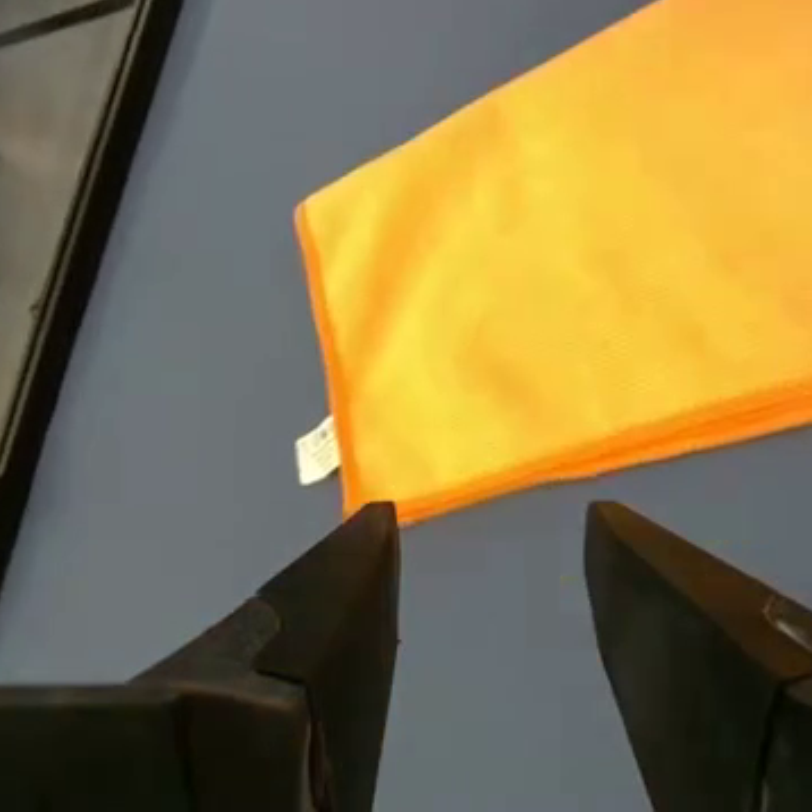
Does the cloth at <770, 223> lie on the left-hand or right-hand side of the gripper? right
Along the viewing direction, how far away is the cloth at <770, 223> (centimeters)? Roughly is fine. 21
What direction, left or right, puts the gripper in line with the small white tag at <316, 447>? left
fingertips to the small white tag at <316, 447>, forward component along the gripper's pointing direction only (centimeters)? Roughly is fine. 18
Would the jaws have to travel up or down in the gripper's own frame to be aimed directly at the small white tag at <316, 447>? down
